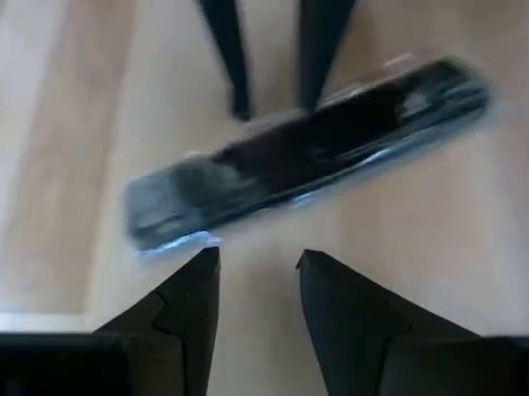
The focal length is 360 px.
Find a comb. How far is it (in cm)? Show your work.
Position in the image: (302, 149)
Opposite edges: (126, 227), (478, 76)
Span in the image = √((478 − 126)² + (227 − 76)²) = 383 px
Actual span ≈ 13.0 cm
Distance = focal length × actual span ÷ span in the image = 360 × 13.0 ÷ 383 = 12.2 cm
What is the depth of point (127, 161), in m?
0.141
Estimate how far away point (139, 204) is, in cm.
13.2
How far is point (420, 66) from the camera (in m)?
0.124
